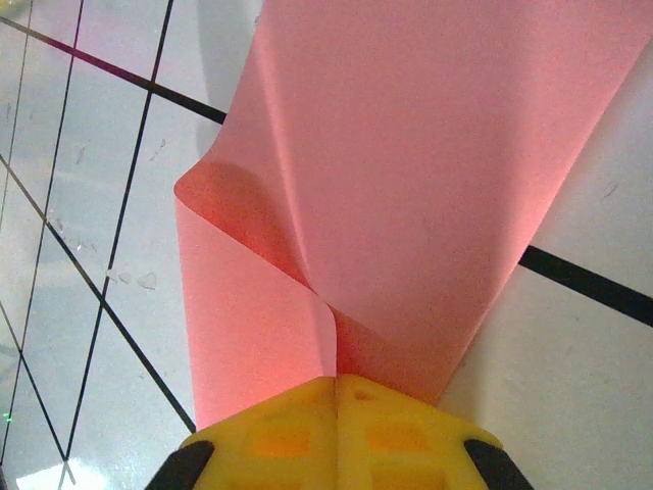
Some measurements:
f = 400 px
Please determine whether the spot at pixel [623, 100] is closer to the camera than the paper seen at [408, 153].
Yes.
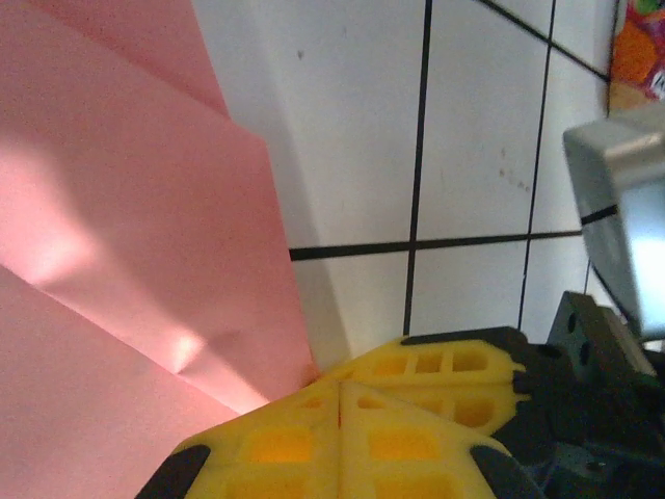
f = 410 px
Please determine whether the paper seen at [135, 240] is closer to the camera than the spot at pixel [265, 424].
No.
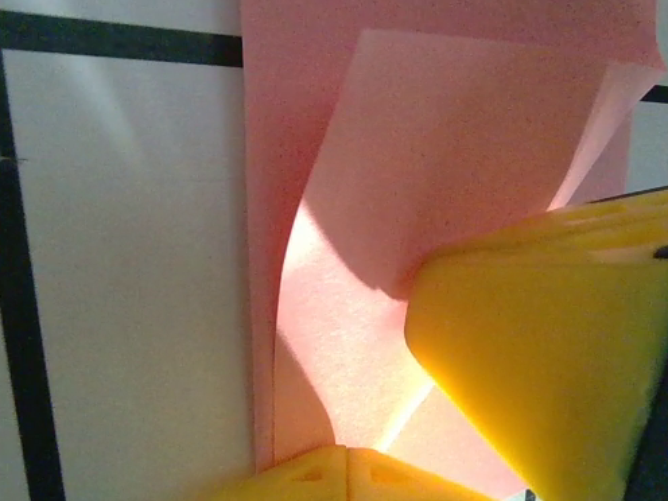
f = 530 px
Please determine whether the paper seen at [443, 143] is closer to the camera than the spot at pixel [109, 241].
No.
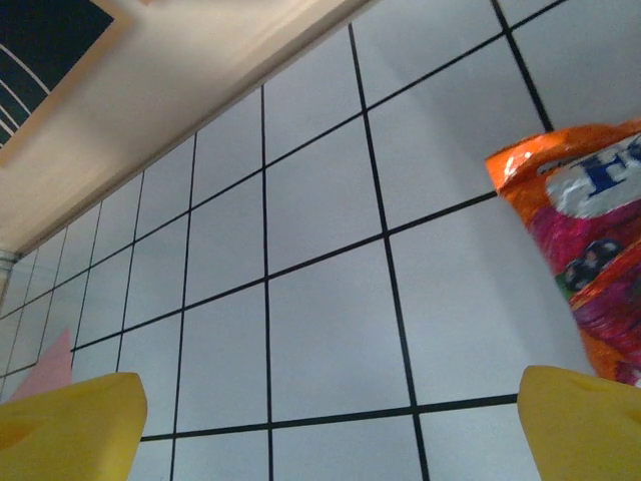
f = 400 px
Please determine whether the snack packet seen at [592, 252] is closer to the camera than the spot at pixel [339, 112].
Yes.
